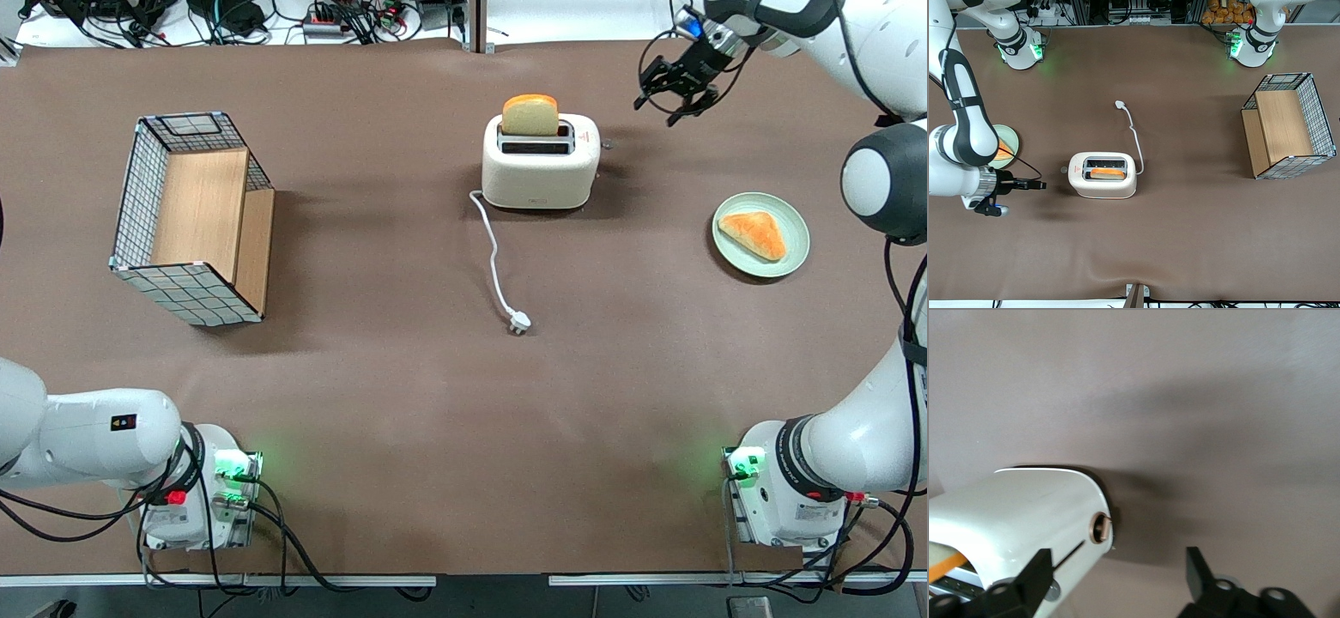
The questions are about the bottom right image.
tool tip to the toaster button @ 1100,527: 16 cm.
